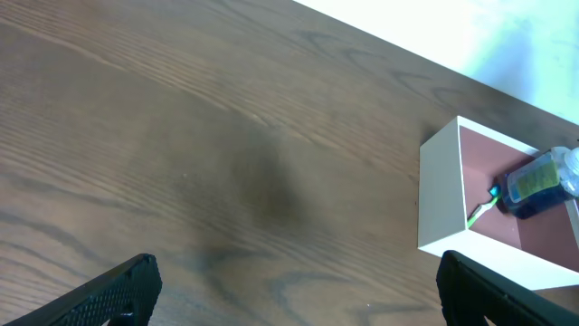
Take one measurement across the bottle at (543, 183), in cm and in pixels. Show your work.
Actual size ≈ 7.0 cm
Edge pixels: (534, 160), (553, 205)
Apparent size = √((553 − 534)² + (205 − 160)²) = 49 px
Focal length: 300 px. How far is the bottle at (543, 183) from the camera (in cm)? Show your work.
Depth = focal length × actual size ÷ apparent size = 300 × 7.0 ÷ 49 = 42.9 cm
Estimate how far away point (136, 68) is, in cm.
43.2
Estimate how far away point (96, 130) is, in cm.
37.0
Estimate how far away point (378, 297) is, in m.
0.369
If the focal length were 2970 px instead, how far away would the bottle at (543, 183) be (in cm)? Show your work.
Depth = focal length × actual size ÷ apparent size = 2970 × 7.0 ÷ 49 = 424.3 cm
